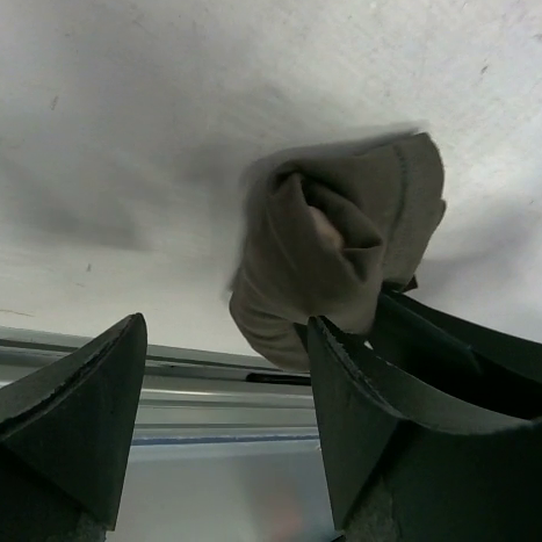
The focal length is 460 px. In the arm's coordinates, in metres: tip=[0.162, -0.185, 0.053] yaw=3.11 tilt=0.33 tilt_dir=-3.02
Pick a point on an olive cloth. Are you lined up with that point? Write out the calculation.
Olive cloth: at (304, 268)
Spot straight below the gripper: (197, 237)
Error right in the picture ≈ 0.029 m
Error up in the picture ≈ 0.010 m (measured in the arm's xy plane; from this camera angle, the point appears below the landing spot)
Picture right, in the arm's axes = (cos(yaw), sin(yaw)) = (cos(3.11), sin(3.11)) = (-1.000, 0.032)
Picture up, in the arm's axes = (-sin(yaw), cos(yaw)) = (-0.032, -1.000)
Move = error right × picture right + error up × picture up = 0.029 × (-1.000, 0.032) + 0.010 × (-0.032, -1.000) = (-0.029, -0.009) m
New position = tip + move = (0.162, -0.185) + (-0.029, -0.009) = (0.133, -0.194) m
Length of the move = √((-0.029)² + (-0.009)²) = 0.030 m
Lined up (within 0.02 m)? 0.030 ≥ 0.02, so no
